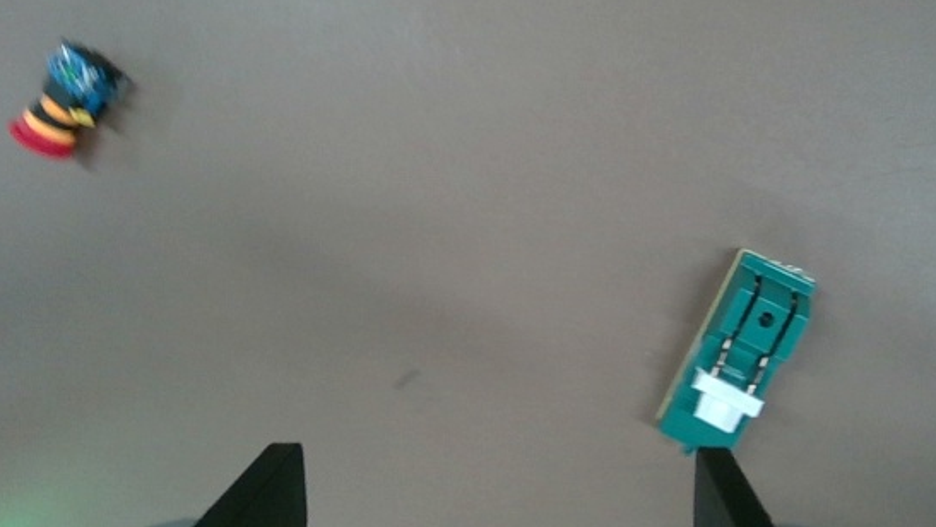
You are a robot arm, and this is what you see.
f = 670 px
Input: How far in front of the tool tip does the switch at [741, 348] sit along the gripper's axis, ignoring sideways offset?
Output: 8.1 inches
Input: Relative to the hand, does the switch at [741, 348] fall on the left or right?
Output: right
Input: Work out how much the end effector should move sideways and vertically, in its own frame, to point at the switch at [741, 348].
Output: 4.8 inches to the right / 0.8 inches down
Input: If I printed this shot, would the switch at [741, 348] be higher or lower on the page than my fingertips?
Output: higher
